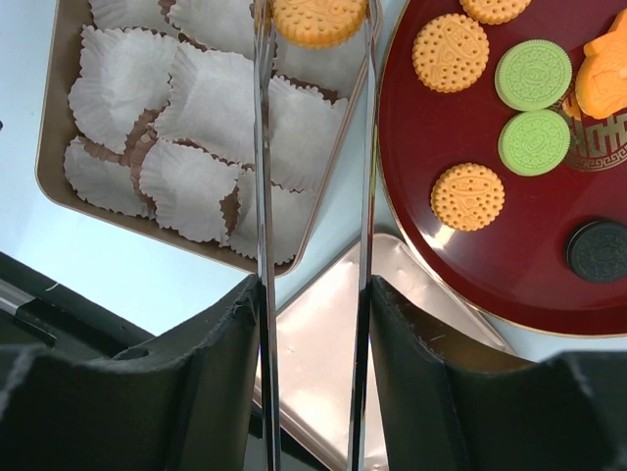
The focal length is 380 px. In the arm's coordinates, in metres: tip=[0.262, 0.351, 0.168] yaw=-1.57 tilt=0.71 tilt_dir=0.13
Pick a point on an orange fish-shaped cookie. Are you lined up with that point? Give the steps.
Orange fish-shaped cookie: at (602, 78)
Going straight down, the gripper lands at: (339, 223)
Error right in the image ≈ 0.164 m
Error up in the image ≈ 0.095 m
Image right, in the arm's axes = (cos(yaw), sin(yaw)) = (cos(-1.57), sin(-1.57)) = (0.001, -1.000)
Image up, in the arm's axes = (-sin(yaw), cos(yaw)) = (1.000, 0.001)
Move = error right · image right + error up · image up = 0.164 · (0.001, -1.000) + 0.095 · (1.000, 0.001) = (0.095, -0.164) m
Goal = tip + move = (0.262, 0.351) + (0.095, -0.164) = (0.357, 0.187) m
Distance to move = √(0.095² + (-0.164)²) = 0.190 m
Lined up (within 0.02 m)? 0.190 ≥ 0.02, so no
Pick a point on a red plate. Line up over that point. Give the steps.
Red plate: at (507, 267)
Going straight down, the gripper lands at: (339, 223)
Error right in the image ≈ 0.126 m
Error up in the image ≈ -0.032 m
Image right, in the arm's axes = (cos(yaw), sin(yaw)) = (cos(-1.57), sin(-1.57)) = (0.001, -1.000)
Image up, in the arm's axes = (-sin(yaw), cos(yaw)) = (1.000, 0.001)
Move = error right · image right + error up · image up = 0.126 · (0.001, -1.000) + (-0.032) · (1.000, 0.001) = (-0.032, -0.126) m
Goal = tip + move = (0.262, 0.351) + (-0.032, -0.126) = (0.230, 0.225) m
Distance to move = √((-0.032)² + (-0.126)²) = 0.130 m
Lined up before the move (within 0.02 m)? 0.130 ≥ 0.02, so no
